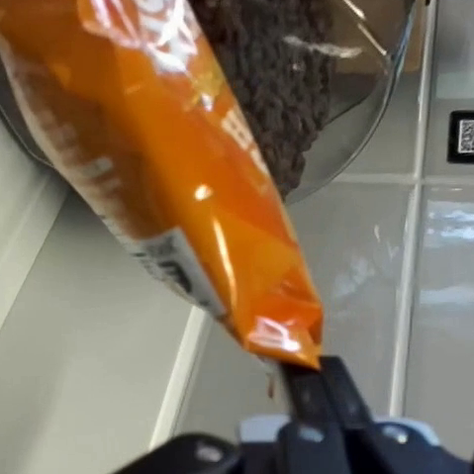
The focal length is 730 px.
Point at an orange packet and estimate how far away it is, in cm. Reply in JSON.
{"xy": [119, 84], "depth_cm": 12.7}
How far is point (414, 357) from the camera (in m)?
0.360
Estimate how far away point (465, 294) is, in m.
0.378
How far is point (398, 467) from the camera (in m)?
0.118
